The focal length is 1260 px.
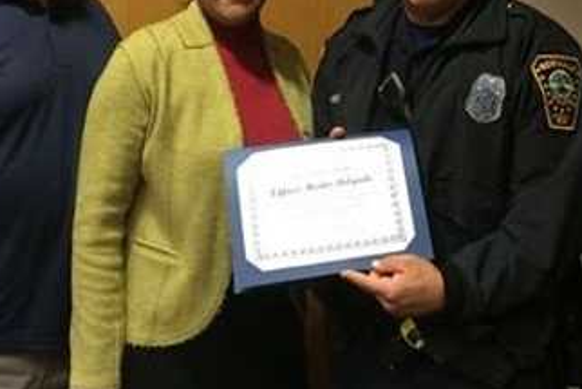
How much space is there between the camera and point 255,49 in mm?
2054

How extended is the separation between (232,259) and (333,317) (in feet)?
0.79

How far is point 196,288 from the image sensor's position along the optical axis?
1971 millimetres

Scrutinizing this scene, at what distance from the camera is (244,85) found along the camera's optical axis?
2011 mm

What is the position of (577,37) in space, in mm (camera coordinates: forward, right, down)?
(2994, 671, -370)

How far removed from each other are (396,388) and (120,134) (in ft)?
1.86

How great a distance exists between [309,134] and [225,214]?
0.21m

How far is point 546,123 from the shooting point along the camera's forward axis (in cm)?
185

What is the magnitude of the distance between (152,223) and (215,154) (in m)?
0.15

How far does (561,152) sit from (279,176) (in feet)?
1.34

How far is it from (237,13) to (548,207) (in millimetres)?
563

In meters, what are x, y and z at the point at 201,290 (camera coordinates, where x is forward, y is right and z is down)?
(1.97, -0.14, 0.15)

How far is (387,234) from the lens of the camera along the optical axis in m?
1.84

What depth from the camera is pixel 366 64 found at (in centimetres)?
198

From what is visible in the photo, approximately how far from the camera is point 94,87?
197 centimetres

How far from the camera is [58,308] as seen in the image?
2.05 meters

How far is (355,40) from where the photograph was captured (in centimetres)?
202

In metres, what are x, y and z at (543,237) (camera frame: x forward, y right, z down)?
(1.80, 0.35, 0.06)
